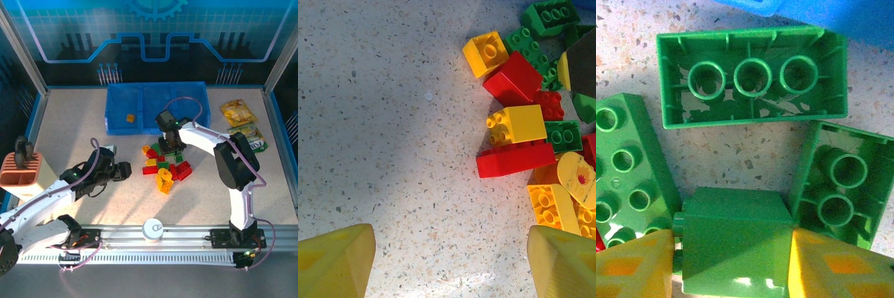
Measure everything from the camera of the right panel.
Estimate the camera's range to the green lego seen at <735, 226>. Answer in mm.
84mm
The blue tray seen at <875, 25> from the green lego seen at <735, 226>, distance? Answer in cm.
7.7cm
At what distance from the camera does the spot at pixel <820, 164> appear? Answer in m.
0.104m
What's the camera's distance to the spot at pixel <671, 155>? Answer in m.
0.110m
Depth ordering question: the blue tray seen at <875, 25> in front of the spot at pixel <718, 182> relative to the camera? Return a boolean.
true
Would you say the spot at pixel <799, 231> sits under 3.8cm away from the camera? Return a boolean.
false
